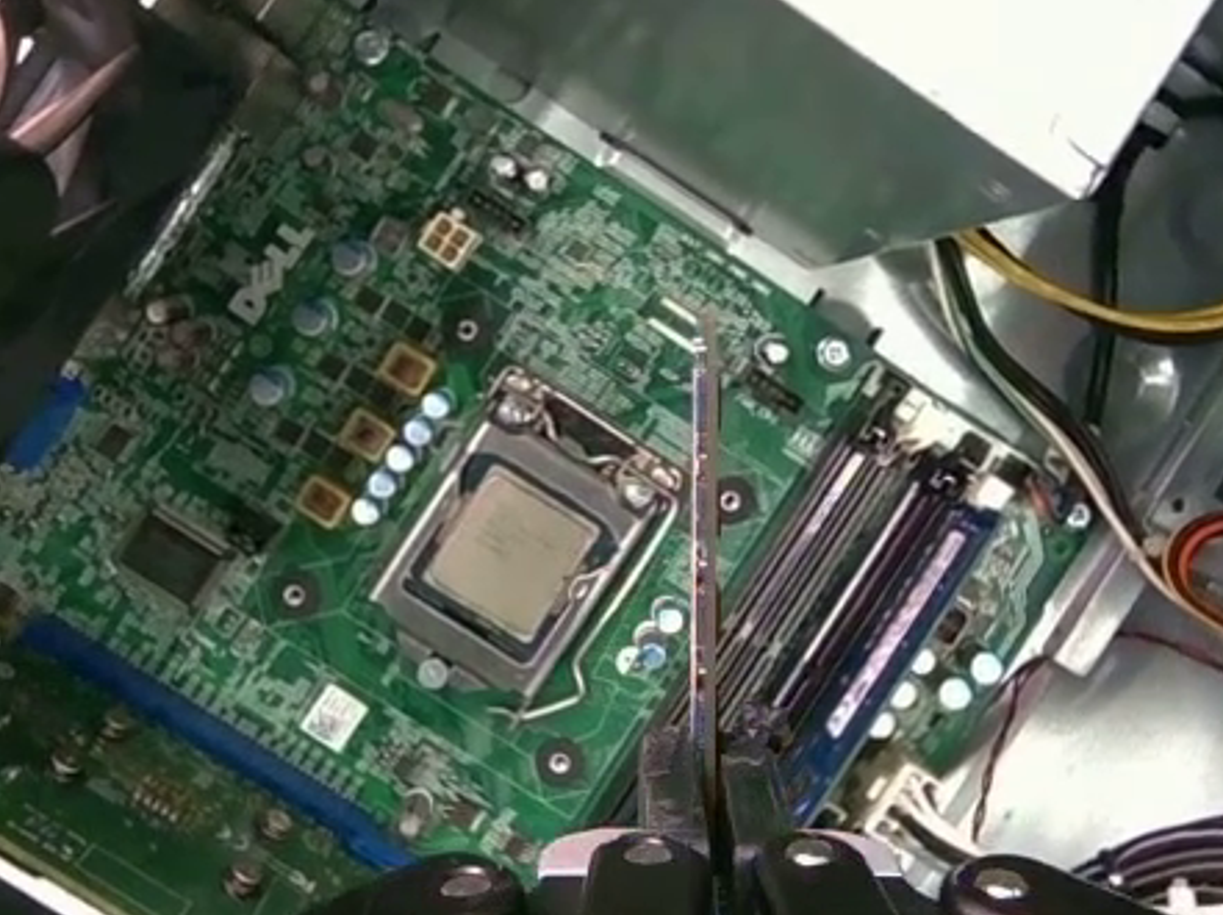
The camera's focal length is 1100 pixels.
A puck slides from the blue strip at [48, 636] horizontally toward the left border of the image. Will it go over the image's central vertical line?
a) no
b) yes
a
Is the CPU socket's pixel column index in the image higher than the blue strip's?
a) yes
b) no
a
